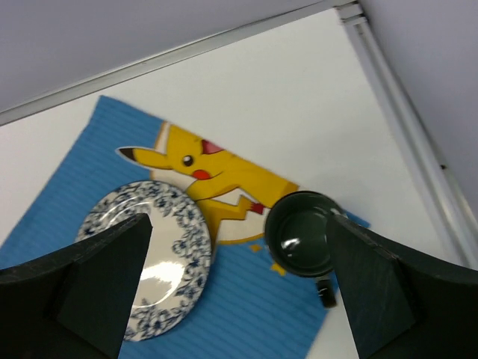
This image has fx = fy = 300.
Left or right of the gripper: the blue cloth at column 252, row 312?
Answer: right
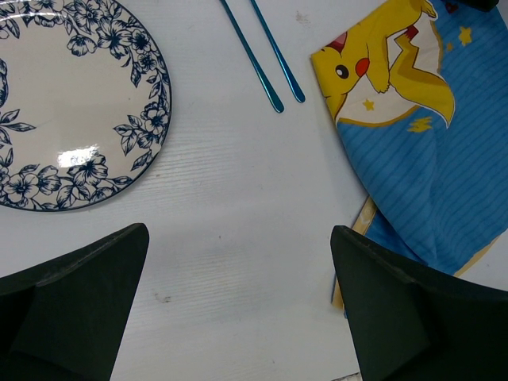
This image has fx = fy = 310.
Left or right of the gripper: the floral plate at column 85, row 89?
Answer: left
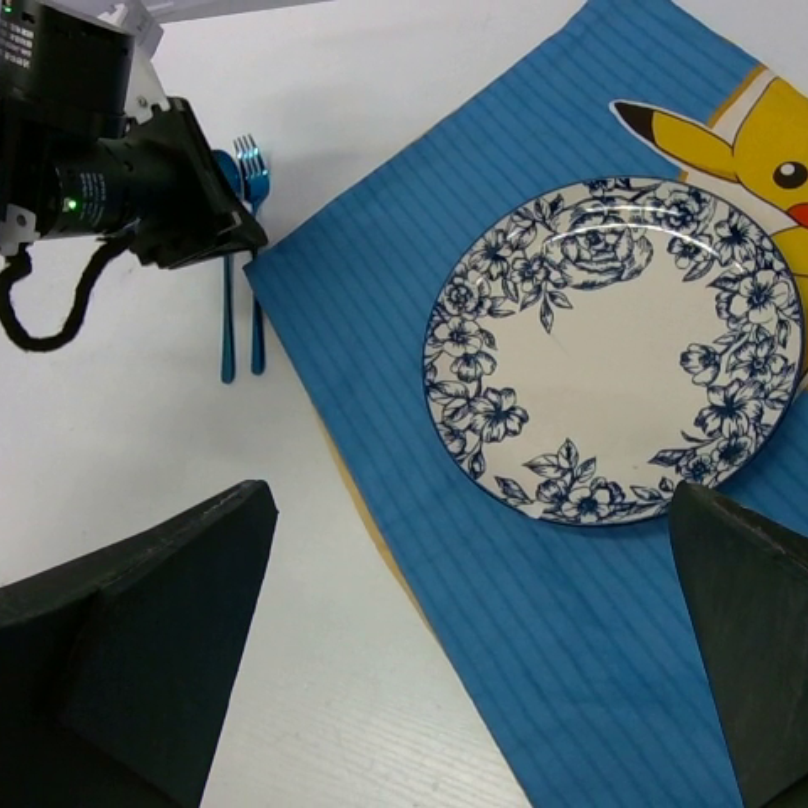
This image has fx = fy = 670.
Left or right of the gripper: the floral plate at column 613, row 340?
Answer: right
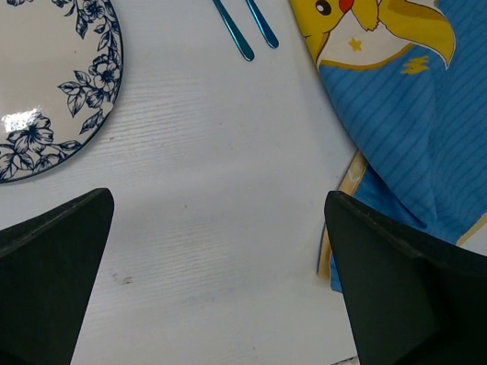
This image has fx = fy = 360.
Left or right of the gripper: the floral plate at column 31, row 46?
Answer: left
